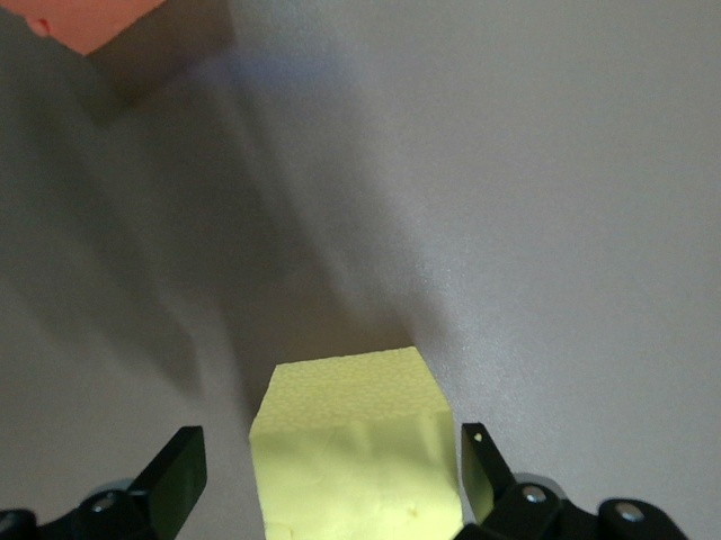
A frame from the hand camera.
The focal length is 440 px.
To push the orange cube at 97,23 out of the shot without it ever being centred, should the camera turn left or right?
Right
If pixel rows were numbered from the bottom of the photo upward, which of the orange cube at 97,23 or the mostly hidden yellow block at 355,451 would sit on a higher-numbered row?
The orange cube
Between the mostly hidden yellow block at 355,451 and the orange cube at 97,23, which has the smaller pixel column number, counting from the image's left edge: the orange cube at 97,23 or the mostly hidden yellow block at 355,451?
The orange cube
